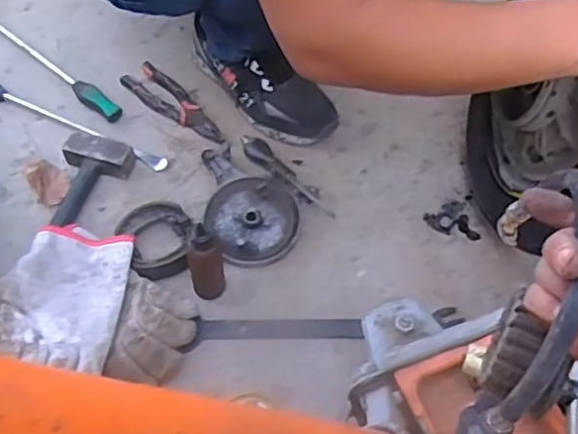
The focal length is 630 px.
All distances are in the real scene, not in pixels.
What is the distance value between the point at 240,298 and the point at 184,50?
423 mm

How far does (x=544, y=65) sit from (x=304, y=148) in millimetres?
370

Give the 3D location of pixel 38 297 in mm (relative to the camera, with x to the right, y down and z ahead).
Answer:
(-283, 91, 693)

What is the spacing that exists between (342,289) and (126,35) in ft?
1.74

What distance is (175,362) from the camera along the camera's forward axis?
2.276 feet

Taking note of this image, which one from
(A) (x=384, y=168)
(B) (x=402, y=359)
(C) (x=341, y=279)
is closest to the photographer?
(B) (x=402, y=359)

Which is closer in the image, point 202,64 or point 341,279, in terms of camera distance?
point 341,279

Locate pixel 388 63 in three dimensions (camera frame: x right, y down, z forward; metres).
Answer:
(0.090, -0.138, 0.574)

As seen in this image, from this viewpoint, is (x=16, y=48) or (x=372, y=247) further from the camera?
(x=16, y=48)

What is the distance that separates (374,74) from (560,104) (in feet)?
0.68

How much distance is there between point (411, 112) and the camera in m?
0.93

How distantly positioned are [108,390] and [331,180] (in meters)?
0.66

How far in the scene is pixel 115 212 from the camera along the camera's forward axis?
2.644 feet

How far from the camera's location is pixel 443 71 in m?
0.58

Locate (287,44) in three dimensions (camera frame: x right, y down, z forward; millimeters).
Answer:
(-2, -158, 576)

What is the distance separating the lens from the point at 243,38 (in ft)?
2.67

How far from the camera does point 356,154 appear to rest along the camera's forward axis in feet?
2.88

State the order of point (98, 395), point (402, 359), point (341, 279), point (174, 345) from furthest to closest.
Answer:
point (341, 279) > point (174, 345) > point (402, 359) > point (98, 395)

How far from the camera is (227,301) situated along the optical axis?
2.449 ft

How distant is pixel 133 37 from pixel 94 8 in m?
0.10

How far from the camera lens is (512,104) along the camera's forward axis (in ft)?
2.40

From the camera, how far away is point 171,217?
0.78m
